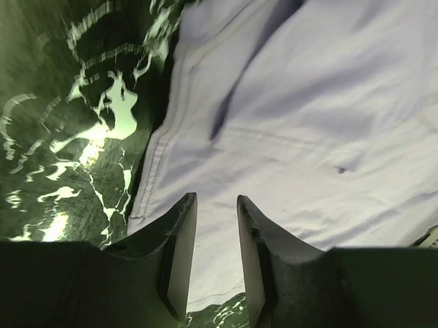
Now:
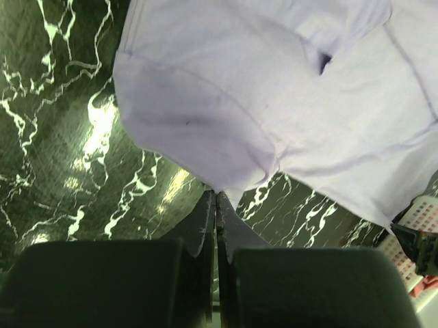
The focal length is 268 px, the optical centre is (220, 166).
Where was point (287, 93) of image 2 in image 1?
[305, 194]
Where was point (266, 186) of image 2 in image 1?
hidden
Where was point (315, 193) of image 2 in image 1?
hidden
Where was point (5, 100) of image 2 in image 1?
hidden
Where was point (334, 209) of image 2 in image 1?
hidden
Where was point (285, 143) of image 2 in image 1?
[302, 229]
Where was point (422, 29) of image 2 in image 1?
out of view
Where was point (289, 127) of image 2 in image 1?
[307, 216]
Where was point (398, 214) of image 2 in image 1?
[414, 241]
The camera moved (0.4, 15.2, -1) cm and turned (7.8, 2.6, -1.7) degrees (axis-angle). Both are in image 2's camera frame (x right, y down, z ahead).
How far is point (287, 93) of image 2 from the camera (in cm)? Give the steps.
Match in image 1: (305, 194)
Lens distortion: small
Corrected for the turn = (305, 194) rotated by (-7.8, -2.6, 1.7) degrees = (292, 233)
Parallax in y = 233 − 93 = 140 px
Pixels from centre = 233 − 166 = 67 px
Depth = (focal length × move down − pixels from centre × move ahead) ÷ parallax = (268 × 15.2 − 67 × (-1)) ÷ 140 = (4073.6 − (-67)) ÷ 140 = 4140.6 ÷ 140 = 29.6 cm
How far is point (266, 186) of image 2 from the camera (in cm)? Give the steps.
Match in image 1: hidden, so can't triangulate
Estimated depth ≈ 35.2 cm
